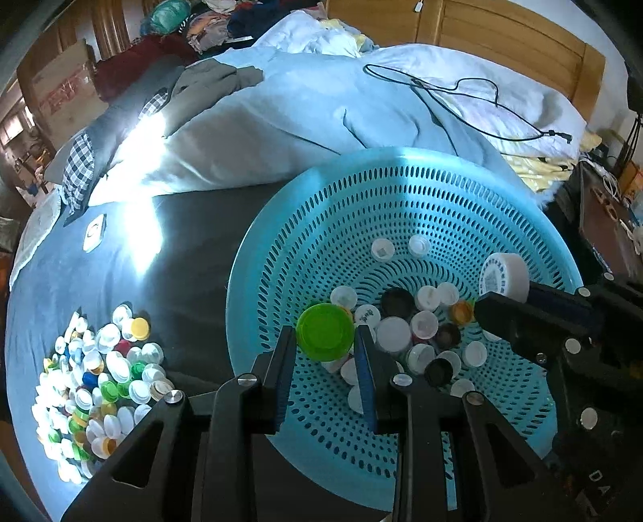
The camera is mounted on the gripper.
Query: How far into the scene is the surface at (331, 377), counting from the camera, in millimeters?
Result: about 235 mm
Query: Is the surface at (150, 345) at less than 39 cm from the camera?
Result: yes
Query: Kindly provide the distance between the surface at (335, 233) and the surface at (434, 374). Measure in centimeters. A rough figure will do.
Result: about 20 cm
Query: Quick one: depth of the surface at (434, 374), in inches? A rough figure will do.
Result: about 8 in
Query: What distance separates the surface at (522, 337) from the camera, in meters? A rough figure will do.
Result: about 0.07 m
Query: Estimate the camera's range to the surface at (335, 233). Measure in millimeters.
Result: about 295 mm
